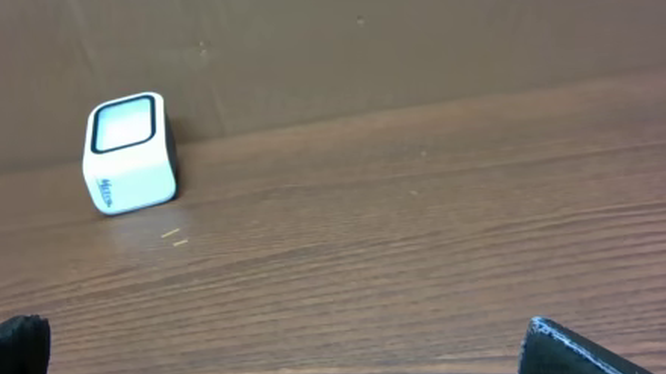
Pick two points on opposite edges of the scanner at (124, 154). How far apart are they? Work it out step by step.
True span ≈ 9.3 cm
Edge pixels: (82, 162), (172, 146)
Span in pixels = sqrt((172 - 82)^2 + (162 - 146)^2) = 91 px
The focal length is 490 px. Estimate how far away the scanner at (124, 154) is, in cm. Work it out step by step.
Depth = focal length * true span / span in pixels = 490 * 9.3 / 91 = 50.1 cm
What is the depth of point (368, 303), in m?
0.334
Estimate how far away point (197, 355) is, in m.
0.327
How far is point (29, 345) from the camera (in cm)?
9.0
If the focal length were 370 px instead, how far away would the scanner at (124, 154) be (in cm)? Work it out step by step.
Depth = focal length * true span / span in pixels = 370 * 9.3 / 91 = 37.8 cm
